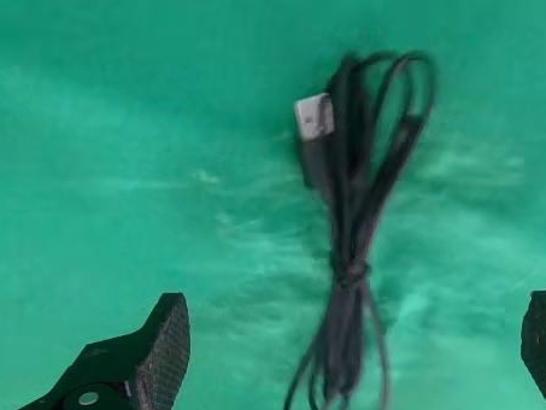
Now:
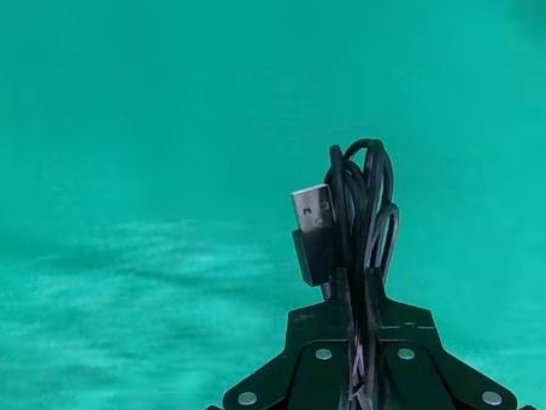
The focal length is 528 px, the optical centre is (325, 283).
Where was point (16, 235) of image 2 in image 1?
[222, 98]
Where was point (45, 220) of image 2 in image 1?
[259, 78]
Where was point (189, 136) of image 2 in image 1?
out of view
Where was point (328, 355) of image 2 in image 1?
on the gripper
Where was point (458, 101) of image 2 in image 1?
out of view
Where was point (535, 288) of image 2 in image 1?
out of view
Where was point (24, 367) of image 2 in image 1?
[219, 272]
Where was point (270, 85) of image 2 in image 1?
out of view
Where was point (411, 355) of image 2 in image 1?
on the gripper
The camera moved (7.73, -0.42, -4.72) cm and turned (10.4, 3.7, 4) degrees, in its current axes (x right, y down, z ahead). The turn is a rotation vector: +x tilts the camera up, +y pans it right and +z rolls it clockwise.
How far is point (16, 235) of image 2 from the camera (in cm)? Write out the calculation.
Same point in image 1: (222, 98)
Lens distortion: small
Without the rotation = (222, 98) rotated by (-10.4, -3.7, -4) degrees = (182, 207)
Parallax in x = 182 − 16 = 166 px
Pixels from centre = 182 − 325 = -143 px
Depth = (focal length × move right − pixels from centre × move ahead) ÷ parallax = (528 × 7.73 − (-143) × (-4.72)) ÷ 166 = (4081.44 − 674.96) ÷ 166 = 3406.48 ÷ 166 = 20.5 cm
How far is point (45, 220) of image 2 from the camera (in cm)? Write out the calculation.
Same point in image 1: (259, 78)
Lens distortion: small
Without the rotation = (259, 78) rotated by (-10.4, -3.7, -4) degrees = (218, 186)
Parallax in x = 218 − 45 = 173 px
Pixels from centre = 218 − 325 = -107 px
Depth = (focal length × move right − pixels from centre × move ahead) ÷ parallax = (528 × 7.73 − (-107) × (-4.72)) ÷ 173 = (4081.44 − 505.04) ÷ 173 = 3576.4 ÷ 173 = 20.7 cm
